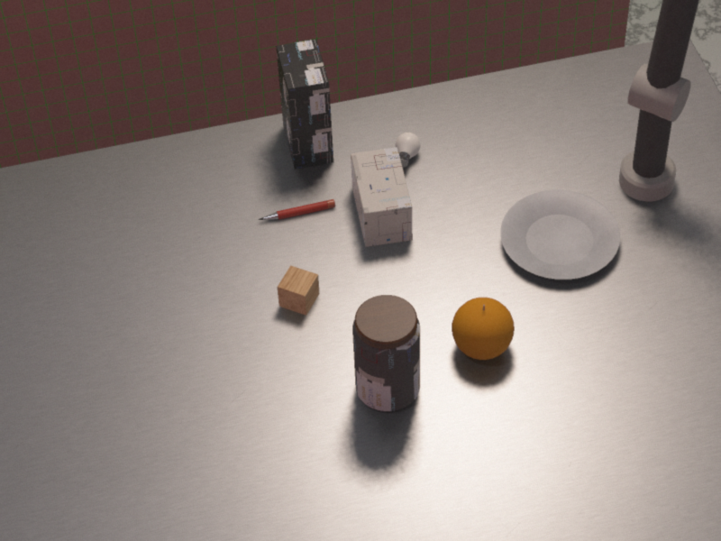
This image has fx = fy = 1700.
**How far does the plate at column 560, row 234 lie from the point of view of this shot (meters)? Reply in plain English.**
That's 2.41 metres.

**Distance, the box at column 305, row 104 to the block at column 298, row 289 (meters)? Reply in plain English.**
About 0.28 metres apart.

**How much greater is the camera distance to the surface at column 390, row 84 than to the block at column 298, row 289 (meters)? Reply in plain English.**
Looks like 0.66 metres.

**What is the depth value of the surface at column 361, row 207 (meters)? Reply in plain English.**
It's 2.38 metres away.

**How far does the box at column 305, row 104 lie from the point of view of this shot (meters)? Reply in plain English.**
Close to 2.42 metres.

